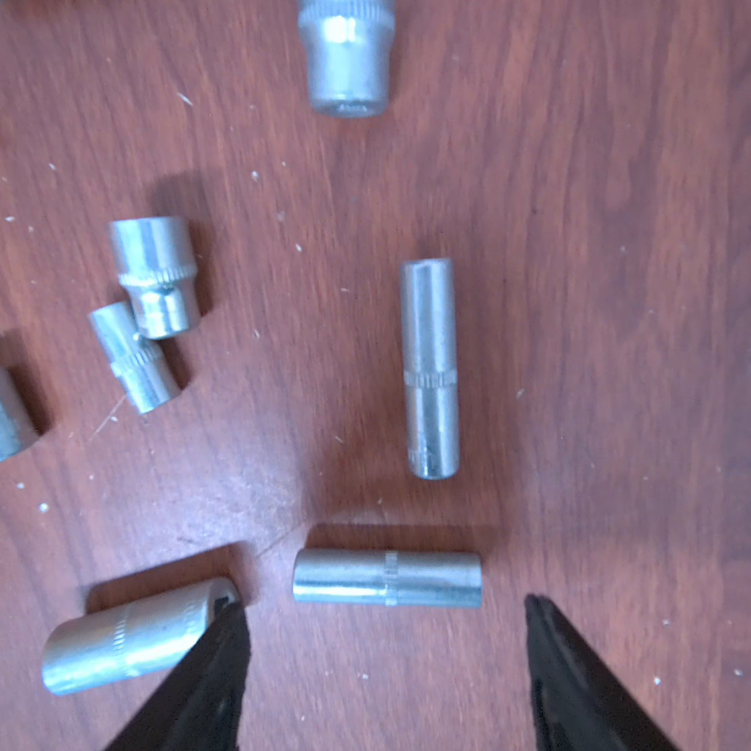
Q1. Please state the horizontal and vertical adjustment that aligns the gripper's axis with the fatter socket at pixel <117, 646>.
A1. 69 mm to the left / 17 mm down.

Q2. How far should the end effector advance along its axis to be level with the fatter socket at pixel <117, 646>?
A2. 8 mm.

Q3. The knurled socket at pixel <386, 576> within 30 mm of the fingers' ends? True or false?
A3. True.

